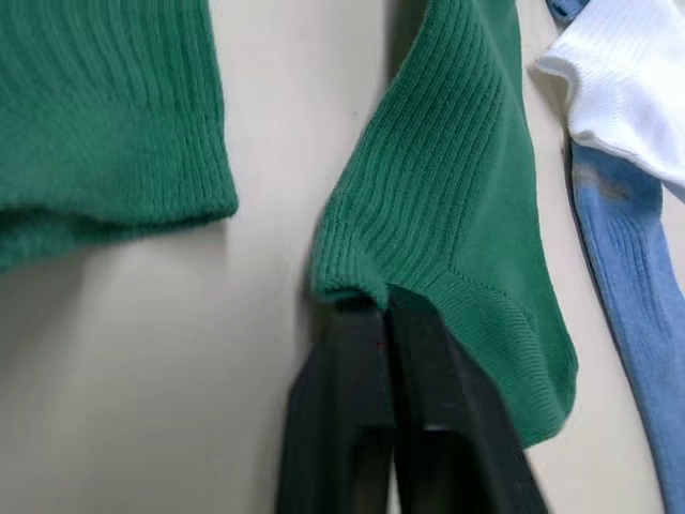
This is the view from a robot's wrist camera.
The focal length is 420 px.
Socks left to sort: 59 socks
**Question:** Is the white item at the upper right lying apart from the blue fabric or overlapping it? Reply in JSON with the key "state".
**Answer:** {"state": "overlapping"}

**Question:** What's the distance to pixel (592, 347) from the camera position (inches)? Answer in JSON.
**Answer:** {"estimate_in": 6.3}

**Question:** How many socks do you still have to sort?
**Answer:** There are 59 socks left to sort.

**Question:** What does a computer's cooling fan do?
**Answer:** It moves air through the computer to carry heat away from its parts.

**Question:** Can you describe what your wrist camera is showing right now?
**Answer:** A black gripper is at the edge of a green sock on a pale surface, with another green knitted item to the left and blue and white ones to the right.

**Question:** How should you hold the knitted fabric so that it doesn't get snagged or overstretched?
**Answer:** Pinch it gently, without yanking

